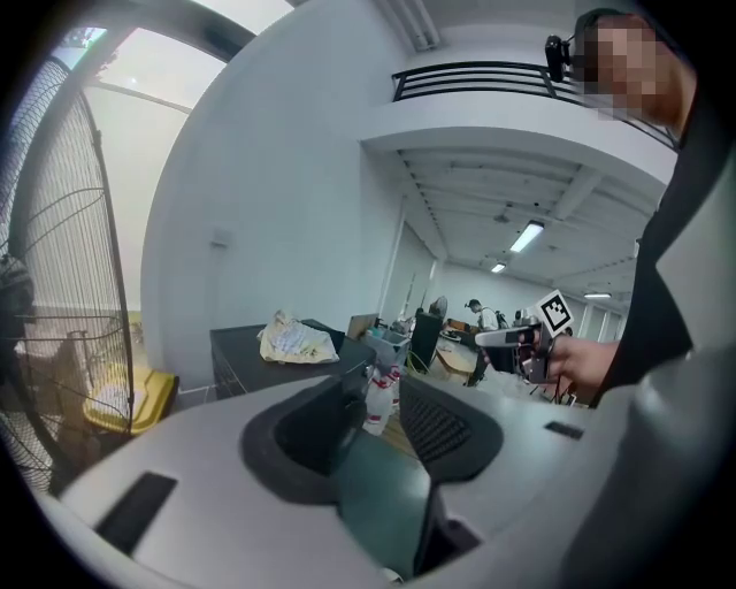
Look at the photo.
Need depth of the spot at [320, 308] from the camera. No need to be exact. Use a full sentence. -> The photo places the spot at [320, 308] at a depth of 147 centimeters.
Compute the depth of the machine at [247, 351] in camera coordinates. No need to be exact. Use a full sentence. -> Seen from the camera, the machine at [247, 351] lies at a depth of 54 centimeters.
